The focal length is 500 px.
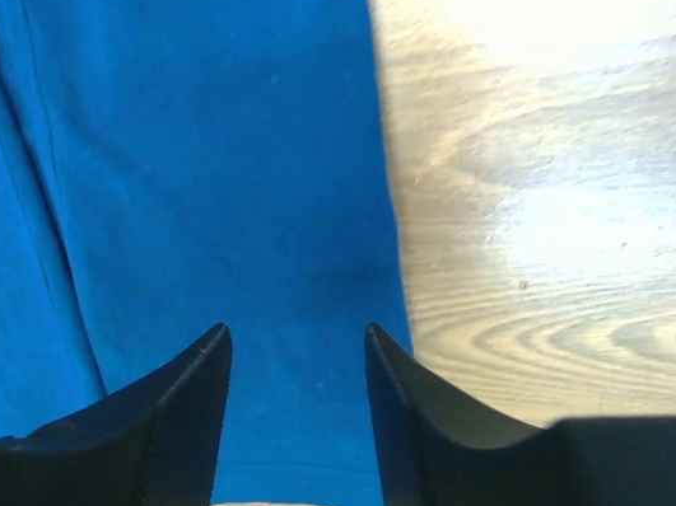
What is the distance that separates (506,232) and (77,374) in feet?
0.629

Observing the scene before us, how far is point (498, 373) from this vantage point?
192 mm

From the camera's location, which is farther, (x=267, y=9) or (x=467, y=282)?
(x=467, y=282)

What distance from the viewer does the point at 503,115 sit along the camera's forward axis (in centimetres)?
15.9

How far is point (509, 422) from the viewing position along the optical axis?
0.080 m

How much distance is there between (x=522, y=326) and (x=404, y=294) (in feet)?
0.145

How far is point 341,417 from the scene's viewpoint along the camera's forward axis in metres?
0.206

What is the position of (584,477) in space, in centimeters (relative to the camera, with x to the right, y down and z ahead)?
(1.5, 1.4, 3.1)

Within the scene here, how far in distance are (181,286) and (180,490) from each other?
116 millimetres

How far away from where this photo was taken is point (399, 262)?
7.11 inches

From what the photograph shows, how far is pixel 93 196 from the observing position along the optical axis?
0.608ft

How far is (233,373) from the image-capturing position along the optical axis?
20.6cm

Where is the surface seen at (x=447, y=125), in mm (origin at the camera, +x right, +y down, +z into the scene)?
(35, -41, 163)

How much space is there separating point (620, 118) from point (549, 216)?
35mm

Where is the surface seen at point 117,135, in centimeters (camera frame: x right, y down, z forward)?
(-7.8, -4.2, 17.5)

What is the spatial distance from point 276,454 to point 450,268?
116 mm

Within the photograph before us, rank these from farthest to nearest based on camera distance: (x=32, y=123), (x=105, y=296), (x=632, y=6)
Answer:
(x=105, y=296) → (x=32, y=123) → (x=632, y=6)

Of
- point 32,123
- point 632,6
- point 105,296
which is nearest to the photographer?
point 632,6

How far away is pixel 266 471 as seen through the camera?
22.6 cm

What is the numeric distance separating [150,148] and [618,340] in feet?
0.586

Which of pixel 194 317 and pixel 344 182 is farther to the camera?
pixel 194 317

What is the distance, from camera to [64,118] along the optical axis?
0.177m

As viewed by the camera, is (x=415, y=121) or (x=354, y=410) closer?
(x=415, y=121)
